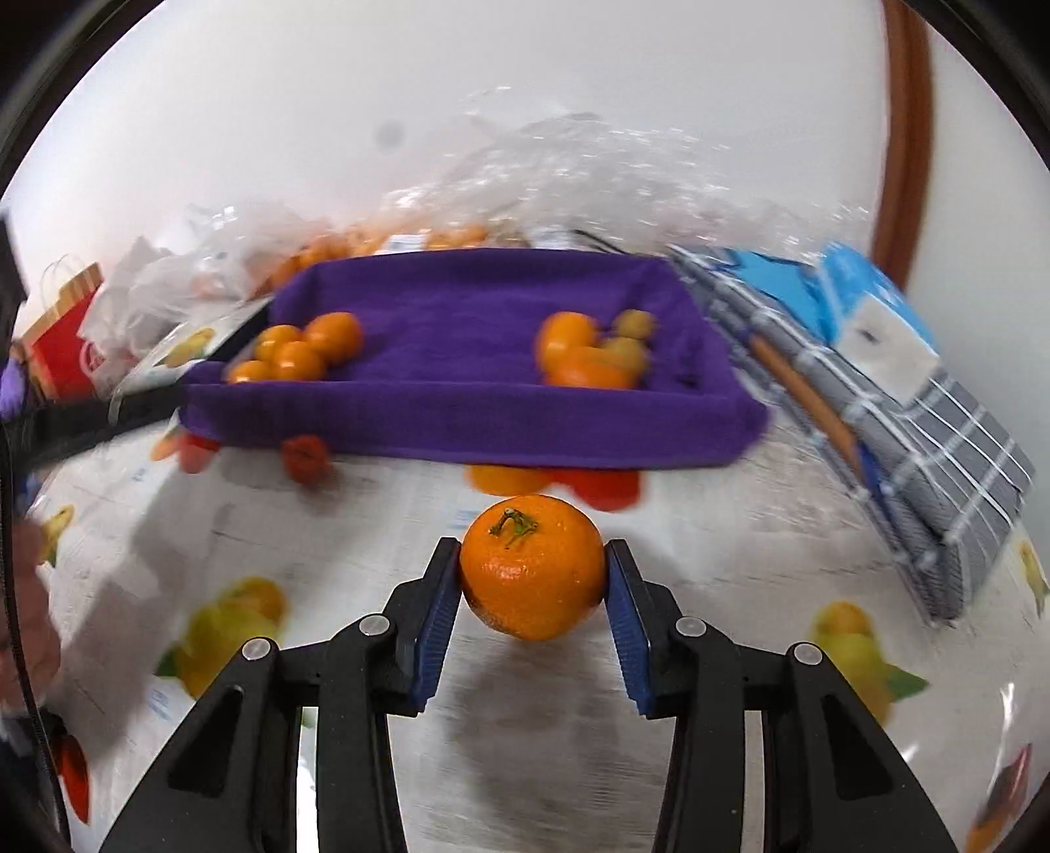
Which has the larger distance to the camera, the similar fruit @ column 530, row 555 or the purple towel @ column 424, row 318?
The purple towel.
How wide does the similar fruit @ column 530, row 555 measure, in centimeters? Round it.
Approx. 4 centimeters.
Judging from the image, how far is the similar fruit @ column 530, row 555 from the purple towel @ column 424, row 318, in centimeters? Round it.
Approx. 24 centimeters.
